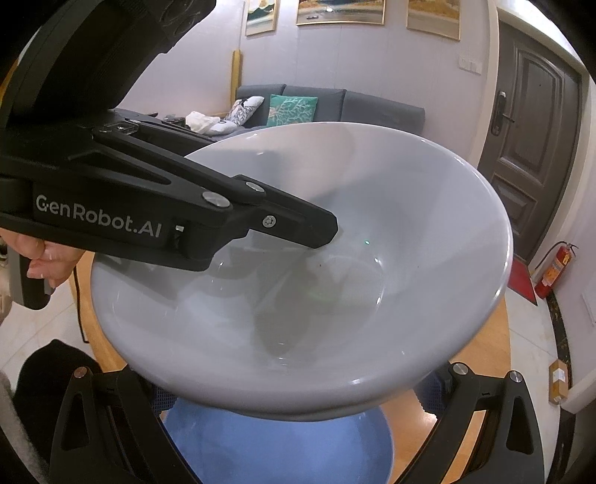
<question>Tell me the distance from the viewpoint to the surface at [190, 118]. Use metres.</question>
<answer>1.658 m</answer>
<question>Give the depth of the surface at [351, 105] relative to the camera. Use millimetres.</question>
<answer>1429 mm</answer>
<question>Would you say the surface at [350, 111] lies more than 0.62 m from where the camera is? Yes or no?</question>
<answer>yes</answer>
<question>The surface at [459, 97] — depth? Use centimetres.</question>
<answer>101.6 cm</answer>
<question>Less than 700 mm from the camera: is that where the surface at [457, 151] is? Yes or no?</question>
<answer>no</answer>
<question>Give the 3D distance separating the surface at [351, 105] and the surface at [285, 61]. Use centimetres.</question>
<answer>86.5 cm</answer>
